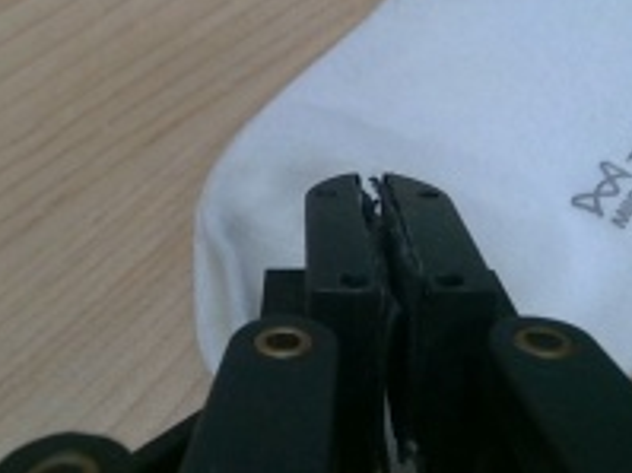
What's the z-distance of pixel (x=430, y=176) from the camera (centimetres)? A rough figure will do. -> 13
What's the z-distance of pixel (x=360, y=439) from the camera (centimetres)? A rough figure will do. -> 8
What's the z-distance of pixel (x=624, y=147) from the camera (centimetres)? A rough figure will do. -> 14
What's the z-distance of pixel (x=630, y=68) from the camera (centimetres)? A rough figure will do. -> 14
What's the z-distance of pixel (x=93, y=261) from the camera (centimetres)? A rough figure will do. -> 13
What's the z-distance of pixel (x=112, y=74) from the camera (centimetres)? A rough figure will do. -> 15
